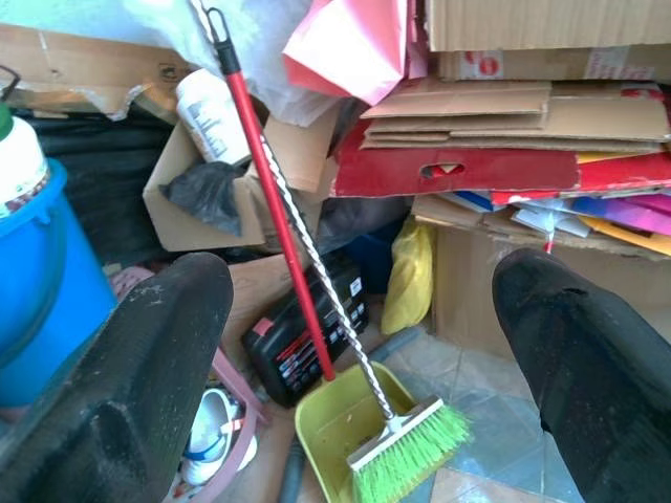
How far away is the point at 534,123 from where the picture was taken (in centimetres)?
50.3

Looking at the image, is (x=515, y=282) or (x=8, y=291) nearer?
(x=515, y=282)

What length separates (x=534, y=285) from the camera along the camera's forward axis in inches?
3.40

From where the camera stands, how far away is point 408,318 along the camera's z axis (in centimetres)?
97.9

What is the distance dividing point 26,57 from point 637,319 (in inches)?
34.36

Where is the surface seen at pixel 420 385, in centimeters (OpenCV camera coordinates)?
(18.6, 29.6, 93.8)

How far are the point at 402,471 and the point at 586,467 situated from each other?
2.582ft

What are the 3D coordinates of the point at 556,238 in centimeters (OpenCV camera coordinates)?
(28.1, -1.7, 53.9)

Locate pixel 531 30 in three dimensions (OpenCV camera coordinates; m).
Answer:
(0.233, -0.265, 0.502)

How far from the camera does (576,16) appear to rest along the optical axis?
1.555 feet

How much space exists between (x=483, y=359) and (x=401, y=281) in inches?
10.49

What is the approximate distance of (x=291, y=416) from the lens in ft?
3.080

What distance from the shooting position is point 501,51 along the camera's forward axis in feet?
1.839

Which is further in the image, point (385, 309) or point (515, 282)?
point (385, 309)

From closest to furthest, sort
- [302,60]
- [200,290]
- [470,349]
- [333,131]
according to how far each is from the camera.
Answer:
[200,290] < [302,60] < [333,131] < [470,349]

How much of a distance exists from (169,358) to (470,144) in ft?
1.735

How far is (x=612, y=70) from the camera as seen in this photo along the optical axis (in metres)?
0.529

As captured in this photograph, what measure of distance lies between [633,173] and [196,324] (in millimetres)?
526

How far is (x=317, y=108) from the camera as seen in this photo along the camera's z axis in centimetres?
71.5

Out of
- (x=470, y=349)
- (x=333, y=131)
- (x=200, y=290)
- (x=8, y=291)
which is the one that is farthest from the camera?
(x=470, y=349)

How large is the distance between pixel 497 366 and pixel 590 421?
954 mm

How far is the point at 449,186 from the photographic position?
0.524 metres

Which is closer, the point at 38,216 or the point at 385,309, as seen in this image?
the point at 38,216
